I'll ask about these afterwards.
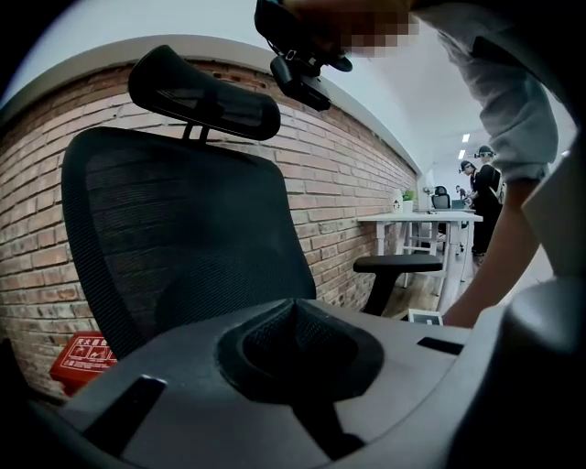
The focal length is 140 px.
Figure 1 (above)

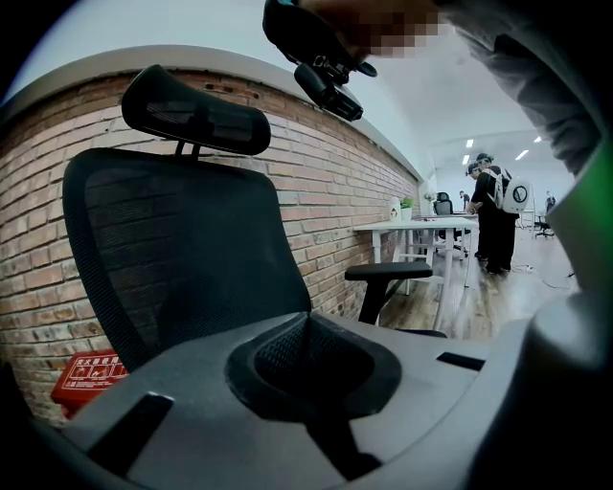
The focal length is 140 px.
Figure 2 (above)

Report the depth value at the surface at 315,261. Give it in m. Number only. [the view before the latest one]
0.622
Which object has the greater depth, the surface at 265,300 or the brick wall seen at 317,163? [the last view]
brick wall seen at 317,163
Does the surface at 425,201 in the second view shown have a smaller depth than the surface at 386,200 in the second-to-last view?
No.
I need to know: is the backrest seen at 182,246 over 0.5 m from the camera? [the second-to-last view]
No.
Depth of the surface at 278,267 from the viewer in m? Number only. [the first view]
0.353
